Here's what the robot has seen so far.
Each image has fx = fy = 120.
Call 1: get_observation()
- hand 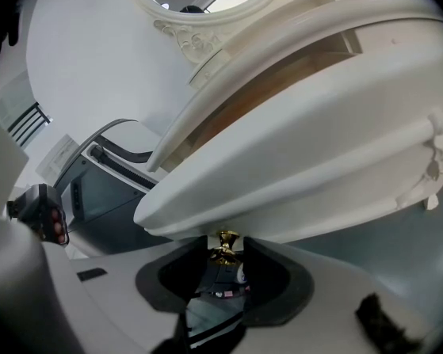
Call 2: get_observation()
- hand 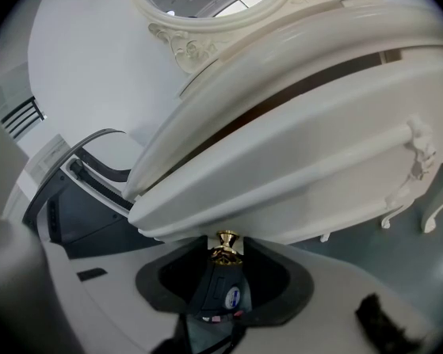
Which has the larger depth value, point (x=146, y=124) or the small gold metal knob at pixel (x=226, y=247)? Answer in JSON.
{"answer": "point (x=146, y=124)"}
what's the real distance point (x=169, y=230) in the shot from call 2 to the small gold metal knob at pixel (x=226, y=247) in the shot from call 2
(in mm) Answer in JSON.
{"answer_mm": 60}
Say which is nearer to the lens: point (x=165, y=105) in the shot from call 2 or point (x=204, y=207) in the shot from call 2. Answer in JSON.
{"answer": "point (x=204, y=207) in the shot from call 2"}
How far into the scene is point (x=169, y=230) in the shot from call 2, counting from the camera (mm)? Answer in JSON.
{"answer_mm": 112}
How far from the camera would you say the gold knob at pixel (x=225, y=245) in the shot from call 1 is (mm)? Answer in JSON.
{"answer_mm": 99}
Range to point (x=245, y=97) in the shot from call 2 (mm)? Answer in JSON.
{"answer_mm": 63}
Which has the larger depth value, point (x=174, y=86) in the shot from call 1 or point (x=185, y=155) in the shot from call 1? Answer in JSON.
{"answer": "point (x=174, y=86) in the shot from call 1"}
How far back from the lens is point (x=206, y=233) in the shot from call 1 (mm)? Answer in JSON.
{"answer_mm": 108}
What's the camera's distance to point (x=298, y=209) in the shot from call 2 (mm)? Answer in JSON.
{"answer_mm": 77}
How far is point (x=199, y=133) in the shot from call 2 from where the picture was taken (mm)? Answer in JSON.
{"answer_mm": 84}
